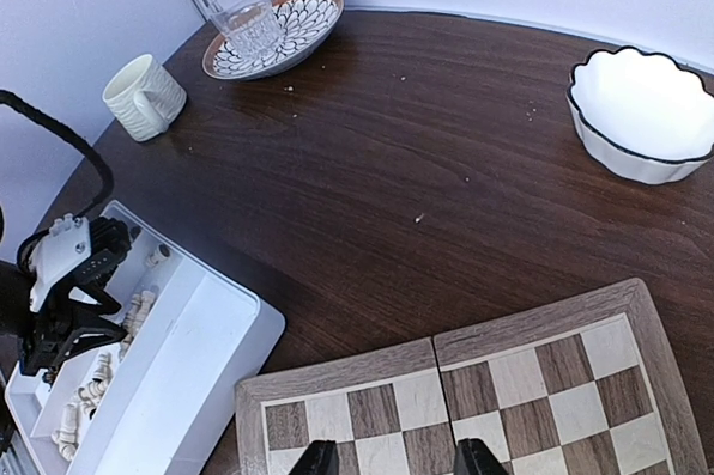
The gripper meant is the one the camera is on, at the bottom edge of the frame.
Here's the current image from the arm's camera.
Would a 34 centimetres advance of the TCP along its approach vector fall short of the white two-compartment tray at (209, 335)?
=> No.
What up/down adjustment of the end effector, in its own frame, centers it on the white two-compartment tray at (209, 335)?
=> You'd move 10.7 centimetres down.
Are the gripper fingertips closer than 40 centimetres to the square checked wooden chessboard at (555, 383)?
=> Yes.
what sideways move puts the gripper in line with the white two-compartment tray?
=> It comes to 15.2 centimetres to the left.
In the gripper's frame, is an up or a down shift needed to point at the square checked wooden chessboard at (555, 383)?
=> Move the gripper down.
